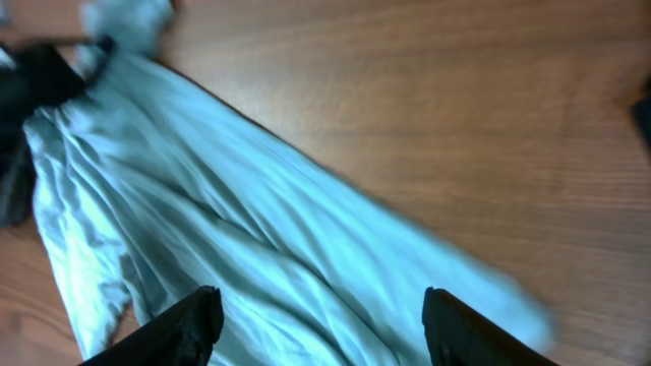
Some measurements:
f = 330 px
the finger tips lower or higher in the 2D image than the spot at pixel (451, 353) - Higher
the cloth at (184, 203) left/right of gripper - Left
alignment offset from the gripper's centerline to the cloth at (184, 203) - 156 millimetres to the left, then 104 millimetres down
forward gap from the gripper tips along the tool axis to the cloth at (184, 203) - 252 millimetres
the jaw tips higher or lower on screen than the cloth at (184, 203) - Lower
